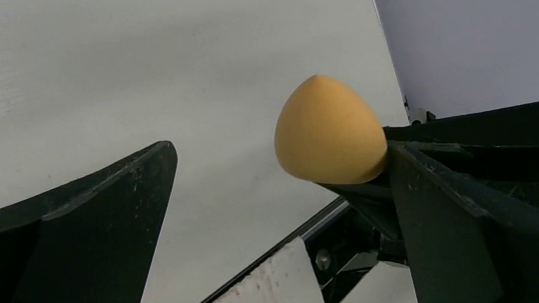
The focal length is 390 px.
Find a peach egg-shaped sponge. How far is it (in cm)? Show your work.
Position in the image: (330, 141)
Endpoints: (275, 129), (381, 129)
Size in pixels = 381 − 275 = 106 px
True size ≈ 3.7 cm
Depth = focal length × true size ÷ size in pixels = 390 × 3.7 ÷ 106 = 13.6 cm
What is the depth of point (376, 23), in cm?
72.6
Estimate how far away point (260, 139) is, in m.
0.514
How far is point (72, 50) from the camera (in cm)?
37.6
